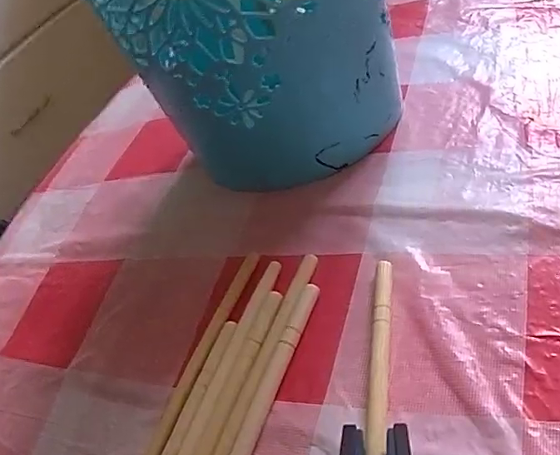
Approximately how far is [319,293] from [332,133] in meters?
0.068

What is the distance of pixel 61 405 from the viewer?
0.181 metres

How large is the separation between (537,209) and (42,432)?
0.664 ft

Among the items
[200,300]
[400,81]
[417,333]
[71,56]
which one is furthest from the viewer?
[71,56]

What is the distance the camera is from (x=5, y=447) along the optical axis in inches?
6.97

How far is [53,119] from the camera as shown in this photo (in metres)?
1.304

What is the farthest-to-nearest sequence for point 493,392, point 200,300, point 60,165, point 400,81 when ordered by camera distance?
point 60,165
point 400,81
point 200,300
point 493,392

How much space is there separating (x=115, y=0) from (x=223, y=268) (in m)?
0.111

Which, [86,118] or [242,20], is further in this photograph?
[86,118]

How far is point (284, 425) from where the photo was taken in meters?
0.141

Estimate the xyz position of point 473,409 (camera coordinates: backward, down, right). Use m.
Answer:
(-0.121, 0.047, 0.050)

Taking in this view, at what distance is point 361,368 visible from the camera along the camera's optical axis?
0.144m

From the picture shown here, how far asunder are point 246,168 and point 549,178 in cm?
12.1

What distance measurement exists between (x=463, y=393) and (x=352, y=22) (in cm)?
13.5

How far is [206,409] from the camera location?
0.152m

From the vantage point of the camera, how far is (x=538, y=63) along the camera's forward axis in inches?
8.88

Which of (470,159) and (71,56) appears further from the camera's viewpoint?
(71,56)

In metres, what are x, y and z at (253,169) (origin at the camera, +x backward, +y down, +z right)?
(-0.215, -0.025, -0.012)

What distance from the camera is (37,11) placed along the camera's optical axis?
1203 millimetres

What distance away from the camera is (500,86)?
22.1 centimetres

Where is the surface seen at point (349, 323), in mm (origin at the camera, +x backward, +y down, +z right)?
(-158, 30, 22)

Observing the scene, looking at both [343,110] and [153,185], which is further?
[153,185]
